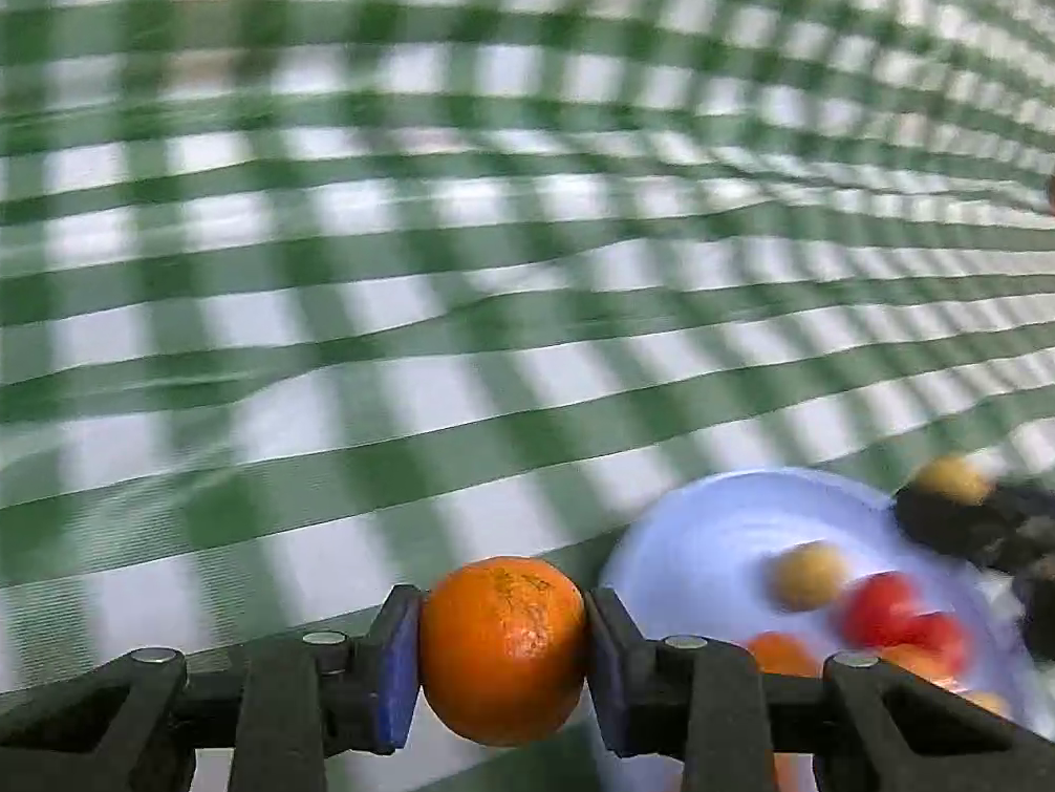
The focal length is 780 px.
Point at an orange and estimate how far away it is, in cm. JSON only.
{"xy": [503, 627], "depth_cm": 13.0}
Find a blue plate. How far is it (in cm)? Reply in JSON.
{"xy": [689, 571], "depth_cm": 27.3}
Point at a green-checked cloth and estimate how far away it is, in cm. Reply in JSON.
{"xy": [253, 173], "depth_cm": 34.1}
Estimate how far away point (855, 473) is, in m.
0.351
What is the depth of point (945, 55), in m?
0.585
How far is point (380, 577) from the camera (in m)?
0.244
